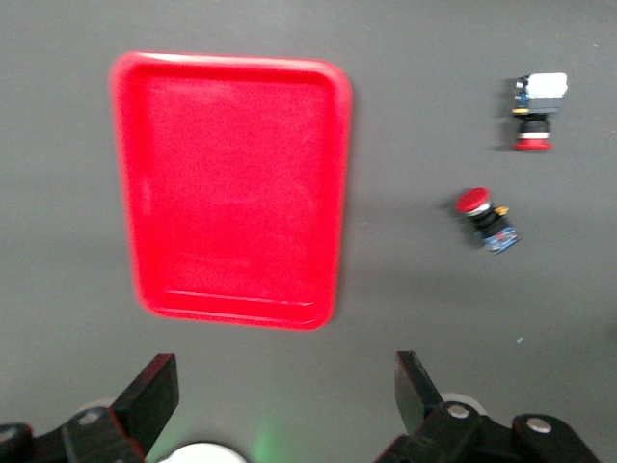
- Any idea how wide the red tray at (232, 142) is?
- It's about 0.272 meters across.
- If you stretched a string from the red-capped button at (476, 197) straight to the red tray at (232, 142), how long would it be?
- About 0.294 meters.
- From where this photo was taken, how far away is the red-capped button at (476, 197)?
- It's about 0.428 meters away.
